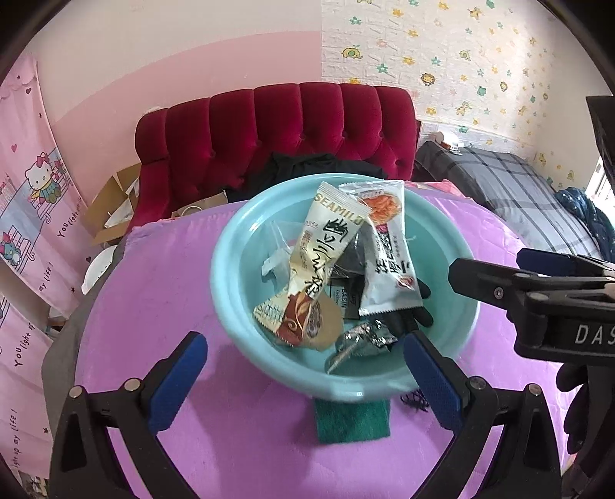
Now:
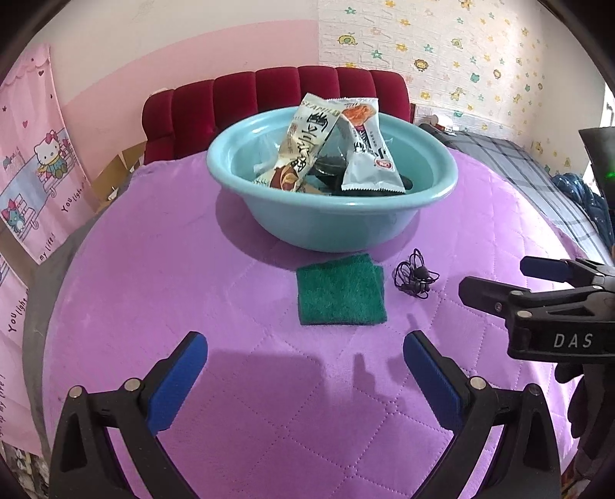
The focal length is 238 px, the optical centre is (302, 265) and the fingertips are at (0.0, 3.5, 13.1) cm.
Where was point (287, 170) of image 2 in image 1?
[302, 299]
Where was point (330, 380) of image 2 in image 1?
[342, 481]
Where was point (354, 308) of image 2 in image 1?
[363, 430]
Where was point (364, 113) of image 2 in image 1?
[388, 208]
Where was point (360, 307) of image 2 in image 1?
[368, 429]
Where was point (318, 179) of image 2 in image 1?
[332, 287]
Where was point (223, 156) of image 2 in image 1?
[226, 277]
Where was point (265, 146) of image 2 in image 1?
[272, 238]
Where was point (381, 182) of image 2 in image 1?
[400, 300]
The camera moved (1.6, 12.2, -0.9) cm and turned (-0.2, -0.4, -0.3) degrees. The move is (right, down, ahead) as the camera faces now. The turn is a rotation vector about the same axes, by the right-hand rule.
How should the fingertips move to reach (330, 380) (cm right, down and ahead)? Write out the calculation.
In image 1: (342, 481)
Lens distortion: too large to triangulate
Depth ≈ 16.2 cm
Right of the camera ≈ 2.1 cm
Down from the camera ≈ 8.6 cm
From the fingertips = (right, down, depth) − fingertips = (2.1, 8.6, 16.2) − (0.0, 3.5, 13.1) = (2.1, 5.1, 3.1) cm
If I closed now, would that point be between the fingertips? no
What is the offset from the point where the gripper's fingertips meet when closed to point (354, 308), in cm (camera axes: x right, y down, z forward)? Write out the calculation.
In image 1: (363, 430)
Lens distortion: too large to triangulate
Depth ≈ 19.1 cm
Right of the camera = (x − centre x) × depth ÷ focal length = (354 − 302) × 19.1 ÷ 238 = 4.2 cm
Down from the camera = (y − centre y) × depth ÷ focal length = (308 − 265) × 19.1 ÷ 238 = 3.5 cm
From the fingertips = (right, down, depth) − fingertips = (4.2, 3.5, 19.1) − (0.0, 3.5, 13.1) = (4.2, 0.0, 6.0) cm
If I closed now, would that point be between the fingertips? no
